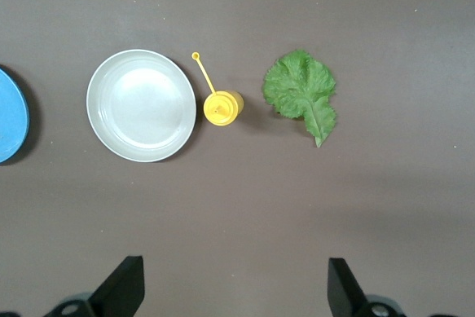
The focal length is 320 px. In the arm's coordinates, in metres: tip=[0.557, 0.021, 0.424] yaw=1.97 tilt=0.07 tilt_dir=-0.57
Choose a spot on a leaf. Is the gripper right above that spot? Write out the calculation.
Leaf: pixel (300, 84)
Going straight down, the gripper lands at: (263, 147)
Gap right in the image ≈ 0.064 m
Gap up in the image ≈ 0.113 m
Image right, in the arm's axes = (cos(yaw), sin(yaw)) = (cos(1.97), sin(1.97)) = (-0.389, 0.921)
Image up, in the arm's axes = (-sin(yaw), cos(yaw)) = (-0.921, -0.389)
Move = gap right * image right + gap up * image up = 0.064 * (-0.389, 0.921) + 0.113 * (-0.921, -0.389) = (-0.129, 0.015) m
Goal = tip + move = (0.557, 0.021) + (-0.129, 0.015) = (0.428, 0.036) m
Distance to move = sqrt((-0.129)^2 + 0.015^2) = 0.130 m
Lined up (within 0.02 m)? 0.130 >= 0.02, so no
